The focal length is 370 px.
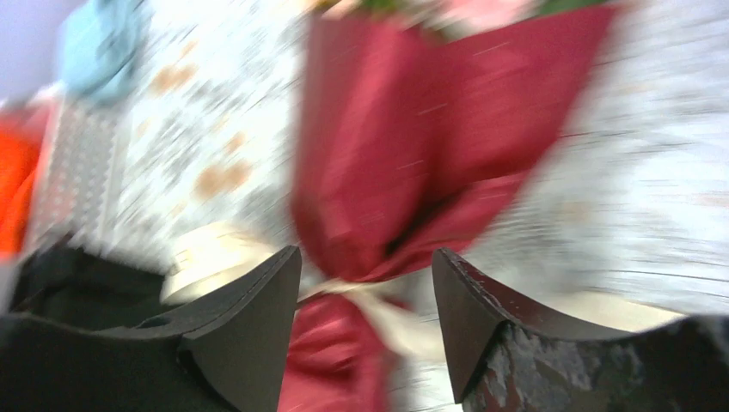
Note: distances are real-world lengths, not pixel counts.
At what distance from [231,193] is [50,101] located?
0.843 ft

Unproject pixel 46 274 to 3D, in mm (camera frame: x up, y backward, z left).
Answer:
(-29, -166, 145)

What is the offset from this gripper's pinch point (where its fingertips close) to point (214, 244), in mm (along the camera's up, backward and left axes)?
(3, -20, 70)

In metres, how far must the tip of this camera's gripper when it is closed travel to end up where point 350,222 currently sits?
0.090

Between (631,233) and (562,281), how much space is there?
0.174 ft

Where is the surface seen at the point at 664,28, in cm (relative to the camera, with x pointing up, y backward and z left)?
(12.6, -25.5, -20.6)

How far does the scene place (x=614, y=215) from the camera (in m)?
0.248

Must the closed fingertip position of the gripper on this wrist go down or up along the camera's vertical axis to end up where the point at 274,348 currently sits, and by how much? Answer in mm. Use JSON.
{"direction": "down", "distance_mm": 24}

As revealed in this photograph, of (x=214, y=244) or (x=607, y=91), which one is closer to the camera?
(x=214, y=244)

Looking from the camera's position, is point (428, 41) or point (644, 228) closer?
point (428, 41)

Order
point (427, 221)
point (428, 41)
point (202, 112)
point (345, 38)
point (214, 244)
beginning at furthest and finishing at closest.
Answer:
point (202, 112) → point (427, 221) → point (345, 38) → point (428, 41) → point (214, 244)

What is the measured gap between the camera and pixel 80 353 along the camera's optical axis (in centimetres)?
4.2

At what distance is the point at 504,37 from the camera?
0.713 ft

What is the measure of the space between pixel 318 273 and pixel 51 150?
36.5 centimetres

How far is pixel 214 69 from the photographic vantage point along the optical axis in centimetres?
44.5

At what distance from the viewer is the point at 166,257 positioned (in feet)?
1.376

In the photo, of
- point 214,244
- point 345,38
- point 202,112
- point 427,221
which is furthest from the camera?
point 202,112

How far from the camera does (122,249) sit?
0.456 meters

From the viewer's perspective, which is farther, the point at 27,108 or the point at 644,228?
the point at 27,108

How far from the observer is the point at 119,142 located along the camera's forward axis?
48.8cm

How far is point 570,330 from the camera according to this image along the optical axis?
0.068 m

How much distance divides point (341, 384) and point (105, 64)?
51.1 centimetres

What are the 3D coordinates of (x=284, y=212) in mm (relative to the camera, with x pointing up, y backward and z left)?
(-2, -363, 82)

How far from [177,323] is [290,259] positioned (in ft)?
0.192

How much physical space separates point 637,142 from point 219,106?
40.5 cm

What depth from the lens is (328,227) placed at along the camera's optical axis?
23.7 cm

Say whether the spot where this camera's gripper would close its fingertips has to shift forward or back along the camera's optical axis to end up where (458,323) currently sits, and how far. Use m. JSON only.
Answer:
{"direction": "back", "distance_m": 0.039}
